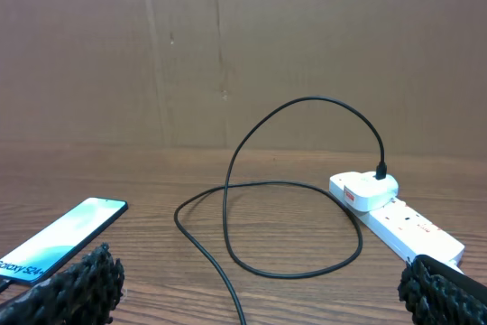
[request] Estimate the distance from the camera to the phone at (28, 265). No need to be exact.
[reply] 33 cm
[request] Give the lateral move that would center the gripper on the phone. No need to be exact.
[reply] Left 28 cm
